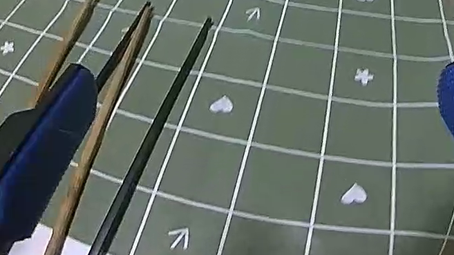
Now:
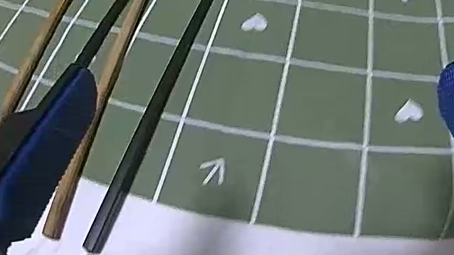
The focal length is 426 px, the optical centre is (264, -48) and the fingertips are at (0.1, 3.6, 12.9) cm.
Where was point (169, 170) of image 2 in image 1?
[142, 236]
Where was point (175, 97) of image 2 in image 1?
[148, 171]
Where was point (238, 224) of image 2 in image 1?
out of view
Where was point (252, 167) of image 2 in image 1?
[213, 237]
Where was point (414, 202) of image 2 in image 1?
out of view
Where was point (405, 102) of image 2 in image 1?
[352, 185]
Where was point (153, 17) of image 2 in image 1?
[131, 94]
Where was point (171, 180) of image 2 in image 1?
[143, 244]
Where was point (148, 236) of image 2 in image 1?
out of view
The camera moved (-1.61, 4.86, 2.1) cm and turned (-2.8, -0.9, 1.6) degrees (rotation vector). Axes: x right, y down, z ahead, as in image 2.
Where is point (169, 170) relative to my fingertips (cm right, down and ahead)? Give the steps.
Same point in image 1: (142, 236)
Lens distortion: too large to triangulate
Depth by eye ≈ 19.0 cm
Right of the camera ≈ -4.8 cm
Down from the camera ≈ 11.0 cm
From the fingertips = (right, down, depth) − fingertips = (-4.8, 11.0, 19.0) − (0.1, 3.6, 12.9) = (-4.9, 7.4, 6.1) cm
Between the fingers? no
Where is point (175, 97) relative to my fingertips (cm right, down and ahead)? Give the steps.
Same point in image 1: (148, 171)
Lens distortion: too large to triangulate
Depth by eye ≈ 22.5 cm
Right of the camera ≈ -5.0 cm
Down from the camera ≈ 8.1 cm
From the fingertips = (right, down, depth) − fingertips = (-5.0, 8.1, 22.5) − (0.1, 3.6, 12.9) = (-5.1, 4.5, 9.6) cm
Between the fingers? no
